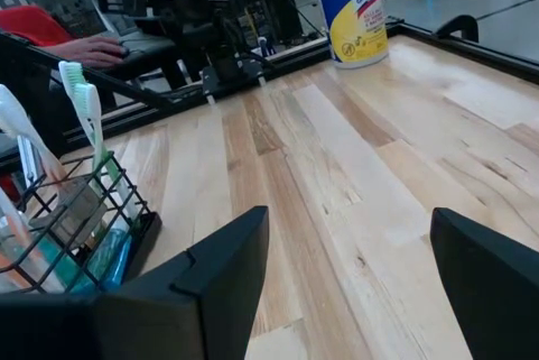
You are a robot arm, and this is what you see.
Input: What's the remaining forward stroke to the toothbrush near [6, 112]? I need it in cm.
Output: About 17.3 cm.
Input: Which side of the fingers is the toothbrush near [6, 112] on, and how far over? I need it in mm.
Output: Left: 248 mm.
